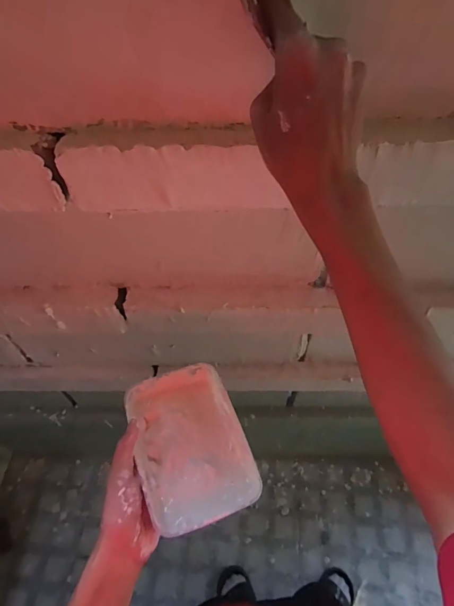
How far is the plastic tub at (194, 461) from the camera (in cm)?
41.5
